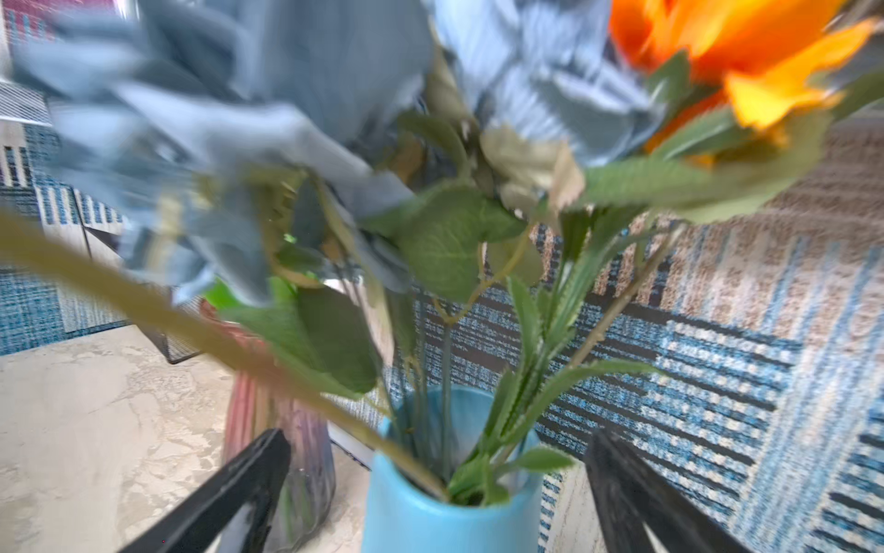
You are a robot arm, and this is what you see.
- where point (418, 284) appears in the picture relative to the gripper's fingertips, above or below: above
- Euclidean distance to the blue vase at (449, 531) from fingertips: 4 cm
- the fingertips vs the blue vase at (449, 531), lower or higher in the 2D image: higher
